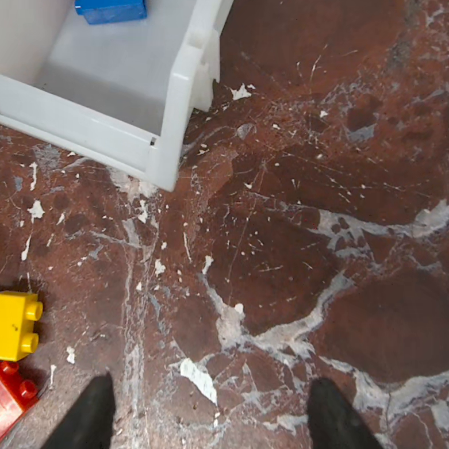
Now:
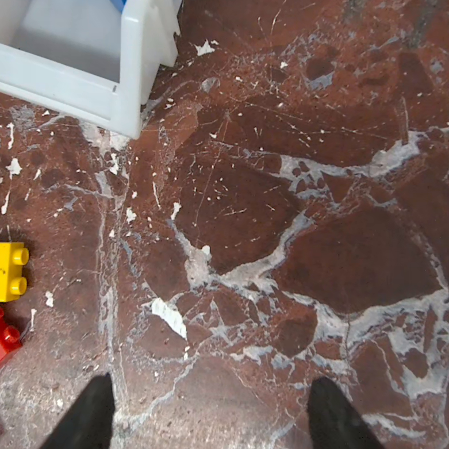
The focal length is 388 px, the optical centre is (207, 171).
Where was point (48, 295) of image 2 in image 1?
[69, 350]
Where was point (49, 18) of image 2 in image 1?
[77, 54]
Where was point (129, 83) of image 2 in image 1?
[171, 139]
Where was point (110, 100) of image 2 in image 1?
[147, 152]
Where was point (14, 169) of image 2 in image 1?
[36, 212]
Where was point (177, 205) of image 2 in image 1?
[209, 259]
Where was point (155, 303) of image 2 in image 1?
[184, 364]
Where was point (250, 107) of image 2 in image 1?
[287, 157]
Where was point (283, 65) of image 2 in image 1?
[322, 114]
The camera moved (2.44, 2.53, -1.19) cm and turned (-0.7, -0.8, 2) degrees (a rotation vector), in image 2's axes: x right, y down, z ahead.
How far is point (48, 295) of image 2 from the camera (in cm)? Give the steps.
Match in image 1: (69, 350)
Lens distortion: small, but non-square pixels can throw off triangulation
Depth by eye ≈ 23.7 cm
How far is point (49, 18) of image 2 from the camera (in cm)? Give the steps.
Match in image 1: (77, 54)
Lens distortion: small, but non-square pixels can throw off triangulation
Depth by eye ≈ 26.2 cm
